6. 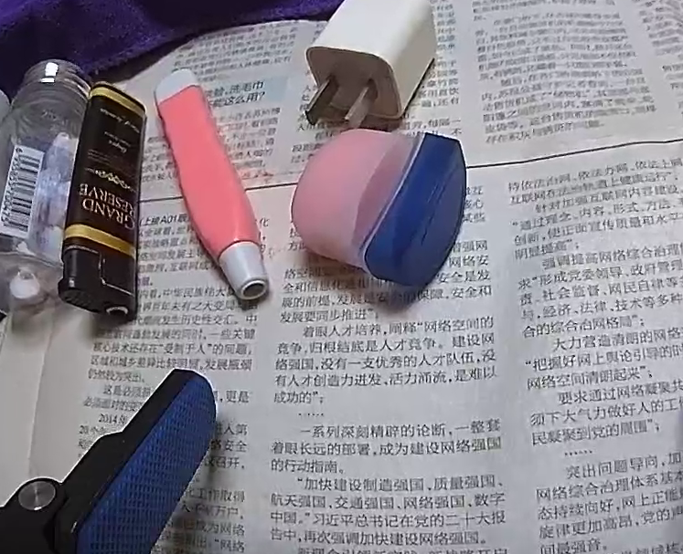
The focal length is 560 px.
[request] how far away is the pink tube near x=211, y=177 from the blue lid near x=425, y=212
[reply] 61 millimeters
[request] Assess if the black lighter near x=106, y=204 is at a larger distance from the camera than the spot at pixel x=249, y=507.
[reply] Yes
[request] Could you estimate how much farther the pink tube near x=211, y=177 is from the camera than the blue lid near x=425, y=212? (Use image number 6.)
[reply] 30 millimeters
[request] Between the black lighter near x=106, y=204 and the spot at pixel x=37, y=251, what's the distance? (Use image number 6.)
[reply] 24 millimeters
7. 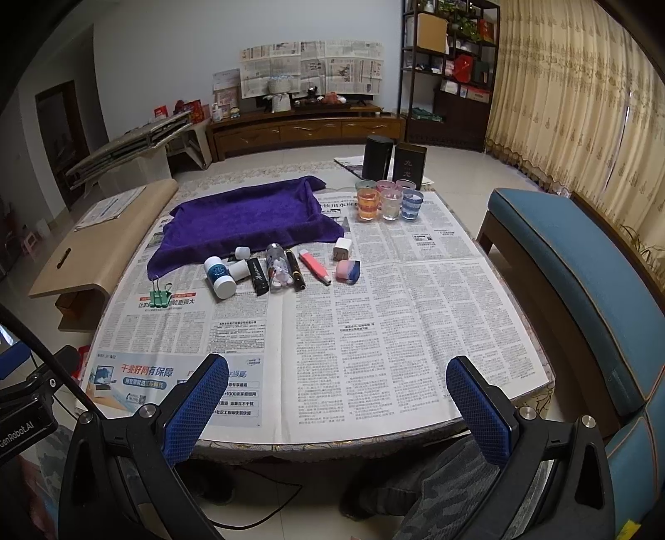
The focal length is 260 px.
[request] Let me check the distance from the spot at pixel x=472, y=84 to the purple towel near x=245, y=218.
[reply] 2673 millimeters
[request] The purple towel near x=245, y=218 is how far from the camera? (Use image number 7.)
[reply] 516 millimeters
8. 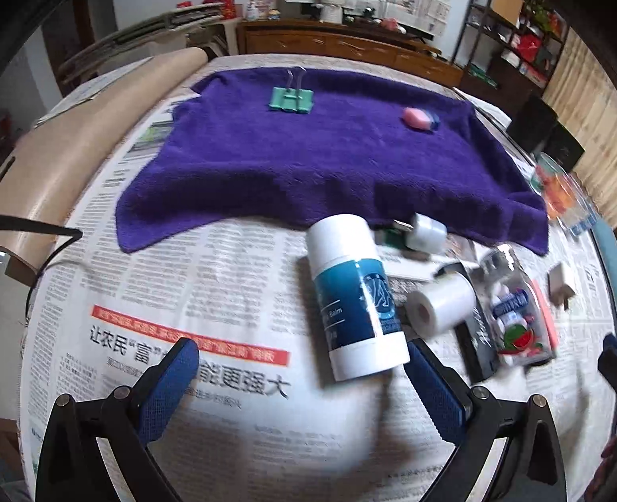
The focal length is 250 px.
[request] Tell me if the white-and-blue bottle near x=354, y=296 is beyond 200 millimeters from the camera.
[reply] No
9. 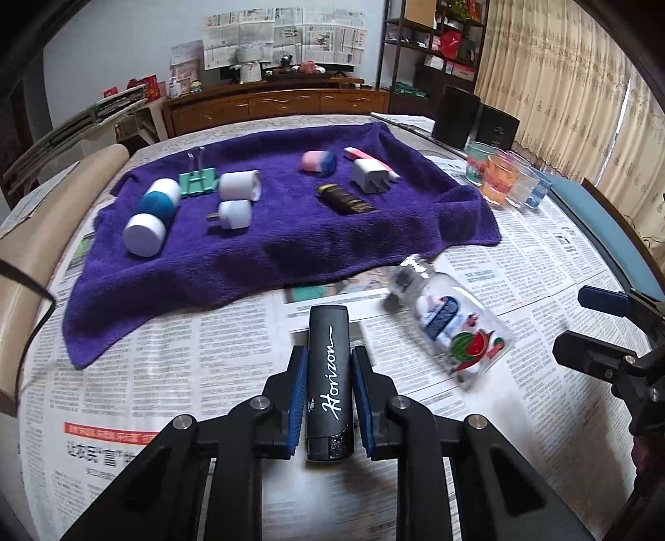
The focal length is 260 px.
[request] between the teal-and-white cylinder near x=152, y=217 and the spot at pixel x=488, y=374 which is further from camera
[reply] The teal-and-white cylinder near x=152, y=217
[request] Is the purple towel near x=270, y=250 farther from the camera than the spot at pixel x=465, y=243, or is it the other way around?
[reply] The spot at pixel x=465, y=243
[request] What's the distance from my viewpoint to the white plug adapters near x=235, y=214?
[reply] 178 millimeters
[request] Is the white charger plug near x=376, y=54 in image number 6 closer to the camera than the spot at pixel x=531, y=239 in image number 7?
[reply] Yes
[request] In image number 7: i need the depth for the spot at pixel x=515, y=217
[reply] 725 millimeters
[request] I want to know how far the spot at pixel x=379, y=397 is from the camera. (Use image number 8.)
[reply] 103 millimeters
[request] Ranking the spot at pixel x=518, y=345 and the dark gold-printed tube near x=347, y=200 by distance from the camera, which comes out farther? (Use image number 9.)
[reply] The dark gold-printed tube near x=347, y=200
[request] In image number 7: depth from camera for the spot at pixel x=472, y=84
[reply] 1691 millimeters
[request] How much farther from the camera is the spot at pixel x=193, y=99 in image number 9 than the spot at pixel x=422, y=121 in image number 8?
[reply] 1079 millimeters
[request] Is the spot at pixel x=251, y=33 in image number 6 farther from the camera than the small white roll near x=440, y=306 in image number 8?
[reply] Yes
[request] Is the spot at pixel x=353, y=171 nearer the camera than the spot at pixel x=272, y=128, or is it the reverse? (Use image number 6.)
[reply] The spot at pixel x=353, y=171
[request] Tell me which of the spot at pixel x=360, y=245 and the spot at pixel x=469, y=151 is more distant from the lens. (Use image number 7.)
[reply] The spot at pixel x=469, y=151
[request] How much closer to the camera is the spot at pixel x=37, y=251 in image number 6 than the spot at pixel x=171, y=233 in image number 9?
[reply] 50 millimeters
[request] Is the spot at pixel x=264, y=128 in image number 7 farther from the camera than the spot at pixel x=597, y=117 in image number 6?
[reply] Yes
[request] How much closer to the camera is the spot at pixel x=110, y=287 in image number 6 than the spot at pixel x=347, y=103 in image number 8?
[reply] 106 millimeters
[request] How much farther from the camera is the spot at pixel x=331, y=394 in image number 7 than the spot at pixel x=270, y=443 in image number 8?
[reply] 188 millimeters
